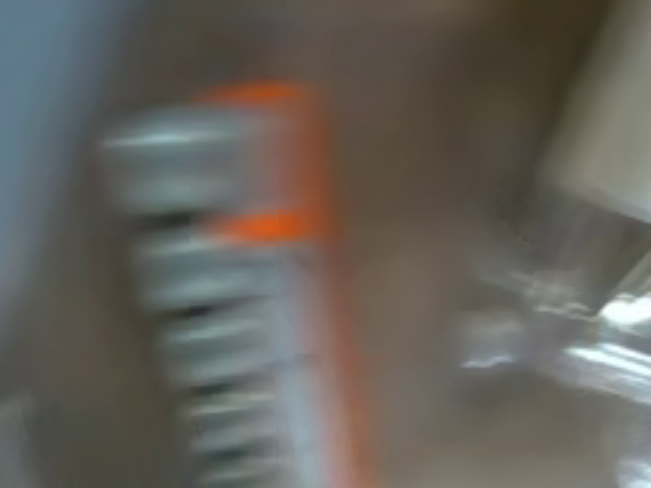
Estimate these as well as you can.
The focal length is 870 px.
Need depth of pixel <298, 30> from the camera. In mm, please. No need to be exact. Digits only.
=> 143
depth of pixel <183, 360>
In mm, please. No need to be exact. Digits only.
=> 163
What's the depth to pixel <325, 304>, in mm? No need to be exact. Digits only.
=> 159
How far does pixel <349, 180> lie from the point of view of this shot, in mm? No need to be exact. Digits only.
=> 151
Say whether pixel <357, 486> sits closer to the lens than pixel <582, 111> does.
=> no
Given 200 millimeters, is pixel <585, 282> nearer the camera than that?
=> yes
